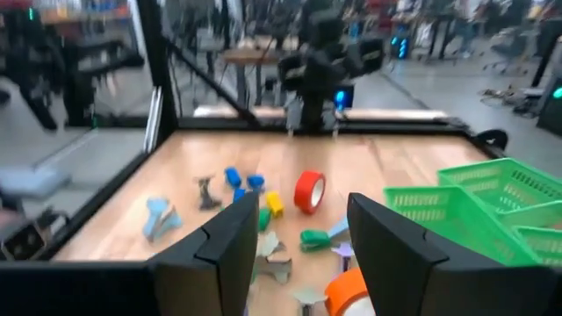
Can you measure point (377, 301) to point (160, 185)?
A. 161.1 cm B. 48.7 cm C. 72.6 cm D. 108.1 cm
B.
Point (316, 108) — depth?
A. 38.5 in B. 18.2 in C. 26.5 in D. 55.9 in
C.
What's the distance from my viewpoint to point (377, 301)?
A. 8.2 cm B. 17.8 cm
A.
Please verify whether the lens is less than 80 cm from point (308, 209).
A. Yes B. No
A.
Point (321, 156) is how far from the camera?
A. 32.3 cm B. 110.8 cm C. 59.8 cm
C.
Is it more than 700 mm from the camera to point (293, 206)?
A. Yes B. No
B.
